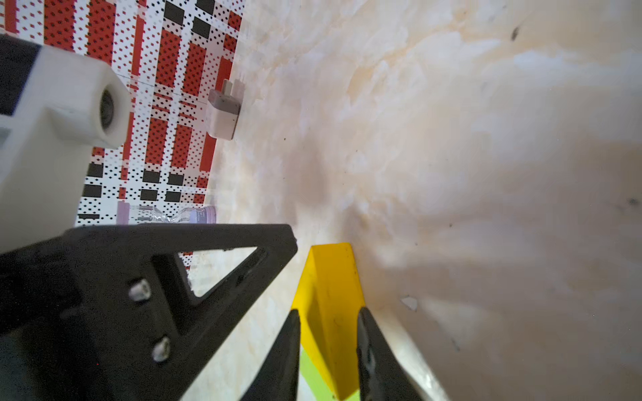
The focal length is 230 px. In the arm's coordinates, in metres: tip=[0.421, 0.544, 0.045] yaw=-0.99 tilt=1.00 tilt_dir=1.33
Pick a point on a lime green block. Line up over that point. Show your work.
Lime green block: pixel (313, 375)
Spot straight below the gripper: (323, 325)
Gap right in the picture ≈ -0.013 m
Gap up in the picture ≈ -0.023 m
Picture right, in the arm's axes = (cos(yaw), sin(yaw)) = (cos(-0.99), sin(-0.99)) = (0.549, -0.836)
Picture up, in the arm's axes = (-sin(yaw), cos(yaw)) = (0.836, 0.549)
Move = gap right * picture right + gap up * picture up = -0.013 * (0.549, -0.836) + (-0.023) * (0.836, 0.549) = (-0.026, -0.002) m
Target = tip + move = (0.421, 0.544) + (-0.026, -0.002) = (0.395, 0.542) m
Length of the move = sqrt((-0.026)^2 + (-0.002)^2) = 0.026 m
Lined up before moving (within 0.02 m)? 0.026 >= 0.02, so no
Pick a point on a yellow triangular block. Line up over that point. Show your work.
Yellow triangular block: pixel (330, 277)
Spot straight below the gripper: (323, 325)
Gap right in the picture ≈ -0.002 m
Gap up in the picture ≈ 0.018 m
Picture right, in the arm's axes = (cos(yaw), sin(yaw)) = (cos(-0.99), sin(-0.99)) = (0.549, -0.836)
Picture up, in the arm's axes = (-sin(yaw), cos(yaw)) = (0.836, 0.549)
Move = gap right * picture right + gap up * picture up = -0.002 * (0.549, -0.836) + 0.018 * (0.836, 0.549) = (0.014, 0.012) m
Target = tip + move = (0.421, 0.544) + (0.014, 0.012) = (0.435, 0.556) m
Length of the move = sqrt(0.014^2 + 0.012^2) = 0.018 m
Lined up before moving (within 0.02 m)? 0.018 < 0.02, so yes
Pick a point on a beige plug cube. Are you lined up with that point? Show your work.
Beige plug cube: pixel (224, 111)
Spot straight below the gripper: (323, 325)
Gap right in the picture ≈ -0.169 m
Gap up in the picture ≈ 0.169 m
Picture right, in the arm's axes = (cos(yaw), sin(yaw)) = (cos(-0.99), sin(-0.99)) = (0.549, -0.836)
Picture up, in the arm's axes = (-sin(yaw), cos(yaw)) = (0.836, 0.549)
Move = gap right * picture right + gap up * picture up = -0.169 * (0.549, -0.836) + 0.169 * (0.836, 0.549) = (0.049, 0.234) m
Target = tip + move = (0.421, 0.544) + (0.049, 0.234) = (0.470, 0.778) m
Length of the move = sqrt(0.049^2 + 0.234^2) = 0.239 m
Lined up (within 0.02 m)? 0.239 >= 0.02, so no
